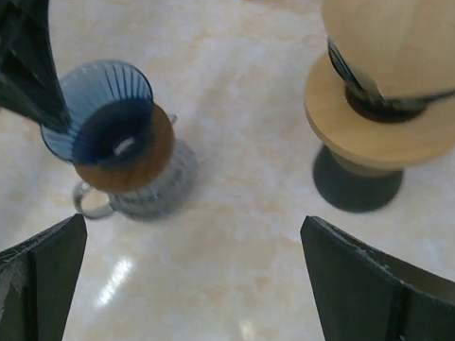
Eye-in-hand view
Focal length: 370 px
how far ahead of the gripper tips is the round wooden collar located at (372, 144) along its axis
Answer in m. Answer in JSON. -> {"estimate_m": 0.102}
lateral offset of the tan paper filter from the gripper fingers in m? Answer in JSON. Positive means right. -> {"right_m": 0.131}
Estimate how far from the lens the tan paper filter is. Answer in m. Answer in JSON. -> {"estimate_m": 0.219}
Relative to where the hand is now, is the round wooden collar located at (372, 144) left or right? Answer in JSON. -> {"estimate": "right"}
